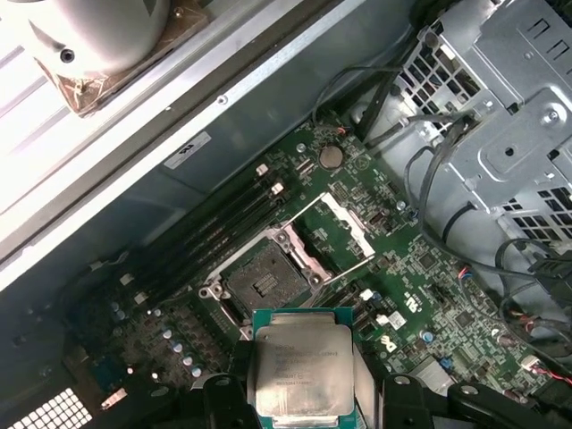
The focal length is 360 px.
What distance separates the bare socket from the camera? Answer 'absent' if you can't see it. roughly 30.6cm
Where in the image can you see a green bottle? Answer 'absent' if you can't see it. absent
Point to the cpu. Answer 'absent' if you can't see it. (302, 368)
Q: distance between the spot at (288, 402) and the spot at (54, 45)? roughly 34.3cm
Compare the spot at (247, 378) with the spot at (240, 315): which one is closer to the camera? the spot at (247, 378)
